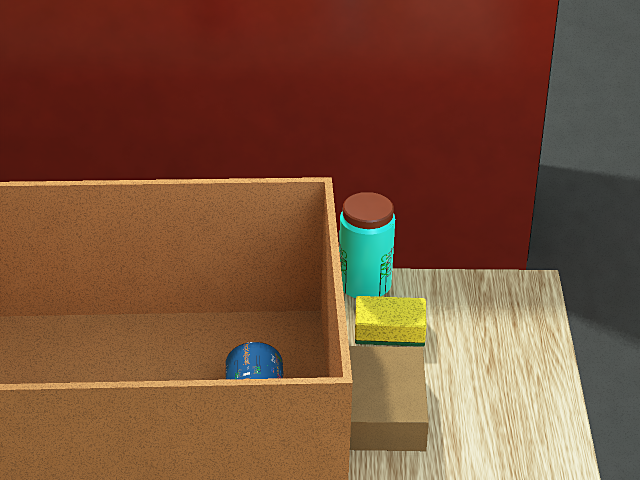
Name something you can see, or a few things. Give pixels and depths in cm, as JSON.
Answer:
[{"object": "jar", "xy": [366, 244], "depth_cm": 224.7}, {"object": "sponge", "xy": [390, 321], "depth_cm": 221.9}]

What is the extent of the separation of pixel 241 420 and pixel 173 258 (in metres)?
0.405

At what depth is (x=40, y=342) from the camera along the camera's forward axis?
2222 millimetres

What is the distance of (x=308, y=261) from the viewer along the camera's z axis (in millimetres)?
2235

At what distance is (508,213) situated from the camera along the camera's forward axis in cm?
269.6

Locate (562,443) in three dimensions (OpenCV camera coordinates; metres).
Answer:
(0.306, 0.257, 2.091)

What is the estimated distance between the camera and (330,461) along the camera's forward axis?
191.8 centimetres

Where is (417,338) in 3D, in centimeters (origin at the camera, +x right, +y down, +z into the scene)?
(13.1, 13.2, 222.6)

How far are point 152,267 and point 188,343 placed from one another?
4.44 inches

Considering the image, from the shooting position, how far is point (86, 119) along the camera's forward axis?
8.457 feet

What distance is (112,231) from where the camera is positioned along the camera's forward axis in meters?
2.187

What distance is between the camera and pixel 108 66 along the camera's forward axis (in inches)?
99.24

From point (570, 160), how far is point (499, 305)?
58.84 inches

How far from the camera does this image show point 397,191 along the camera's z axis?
266.7cm

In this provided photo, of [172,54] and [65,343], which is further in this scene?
[172,54]

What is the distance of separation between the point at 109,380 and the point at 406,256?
73.3 cm

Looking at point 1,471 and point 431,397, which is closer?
point 1,471
